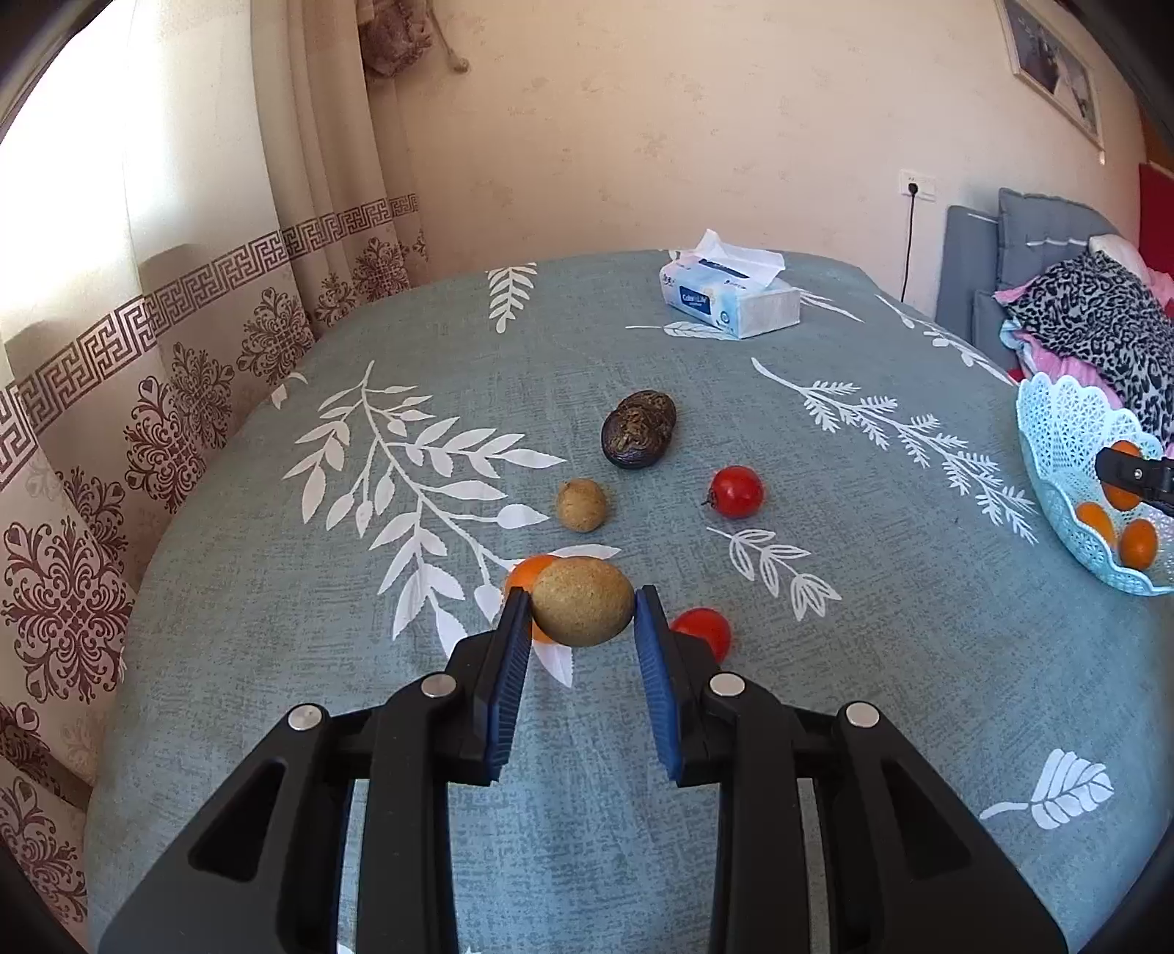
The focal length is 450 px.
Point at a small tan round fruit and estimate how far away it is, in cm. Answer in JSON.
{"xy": [585, 601], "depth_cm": 11.3}
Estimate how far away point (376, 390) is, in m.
0.38
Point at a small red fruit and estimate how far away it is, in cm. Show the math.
Position in the image: (735, 492)
Edge pixels: (715, 475), (758, 509)
Apparent span = √((758 − 715)² + (509 − 475)²) = 55 px
Physical span ≈ 2.9 cm
Depth = focal length × physical span / apparent span = 450 × 2.9 / 55 = 23.7 cm
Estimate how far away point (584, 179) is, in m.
0.97
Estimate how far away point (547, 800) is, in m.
0.14
